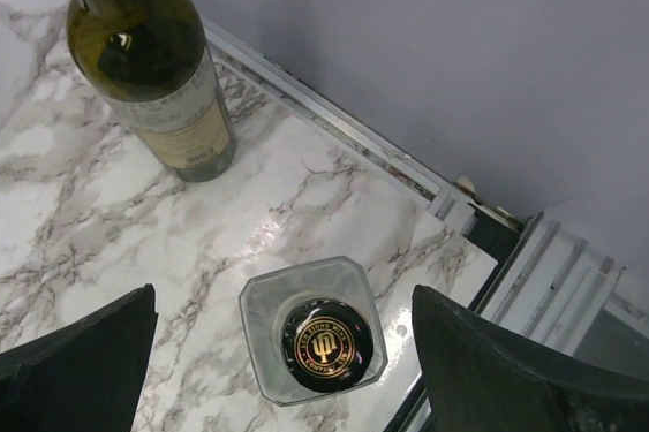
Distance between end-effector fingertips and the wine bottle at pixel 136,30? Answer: 6.4 in
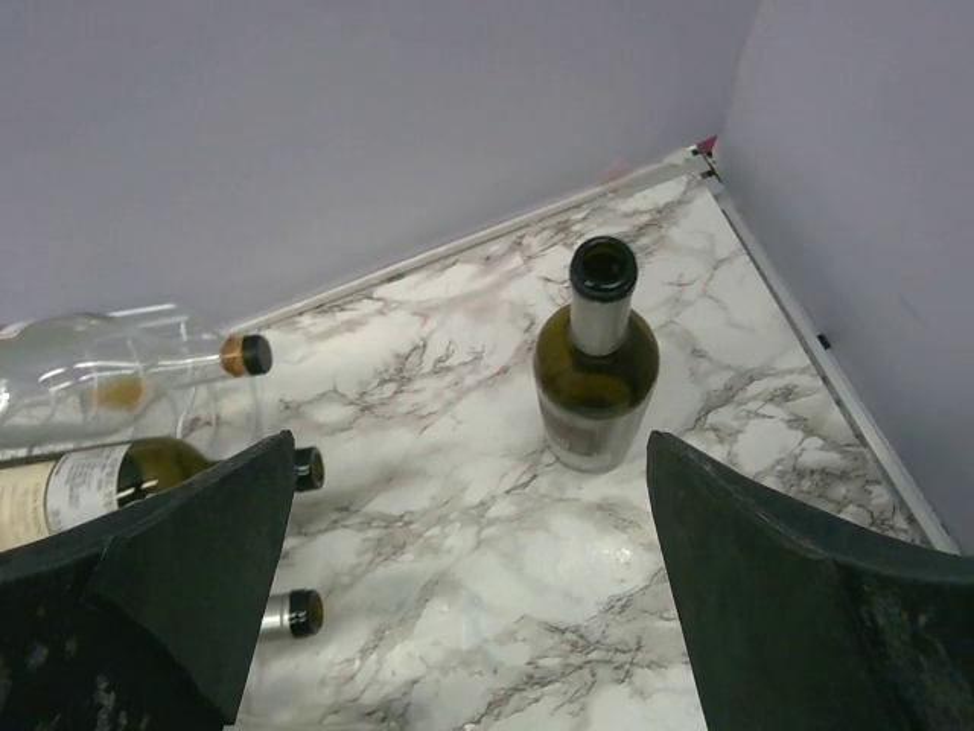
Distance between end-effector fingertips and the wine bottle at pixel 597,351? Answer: 6.4 in
